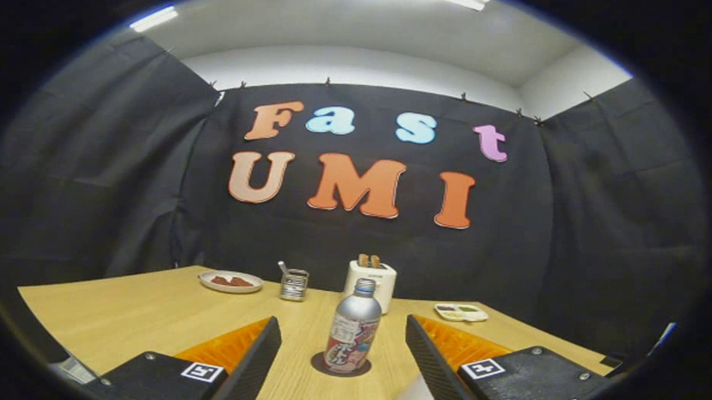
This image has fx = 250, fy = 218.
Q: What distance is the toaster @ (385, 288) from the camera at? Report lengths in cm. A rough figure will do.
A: 59 centimetres or so.
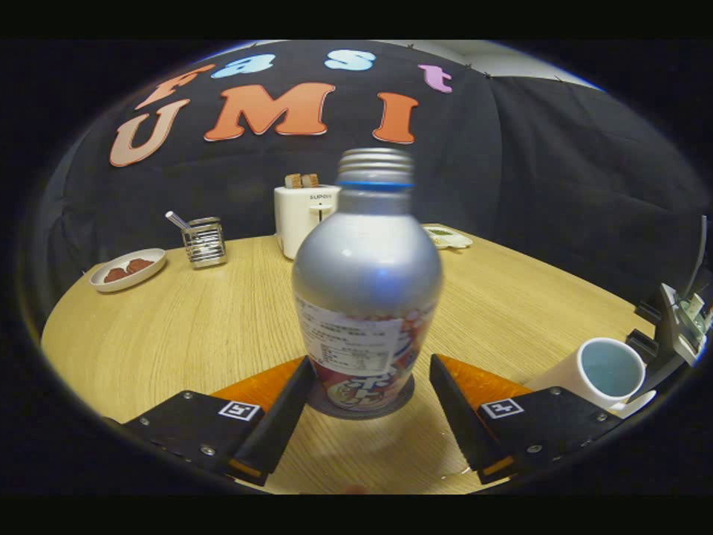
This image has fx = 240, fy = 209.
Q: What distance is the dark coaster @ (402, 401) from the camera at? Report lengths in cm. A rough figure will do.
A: 15 centimetres or so.
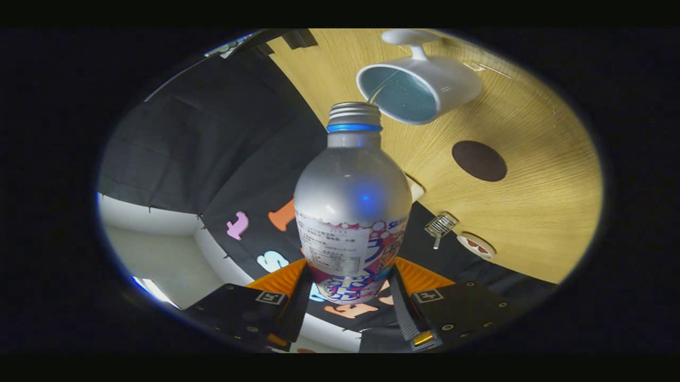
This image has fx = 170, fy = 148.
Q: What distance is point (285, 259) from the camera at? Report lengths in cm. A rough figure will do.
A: 83 centimetres or so.
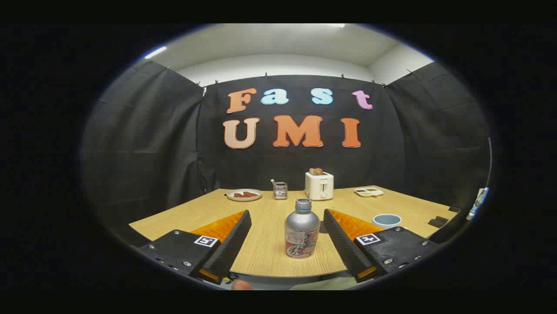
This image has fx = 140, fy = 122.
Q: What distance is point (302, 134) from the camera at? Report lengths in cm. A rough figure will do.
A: 93 centimetres or so.
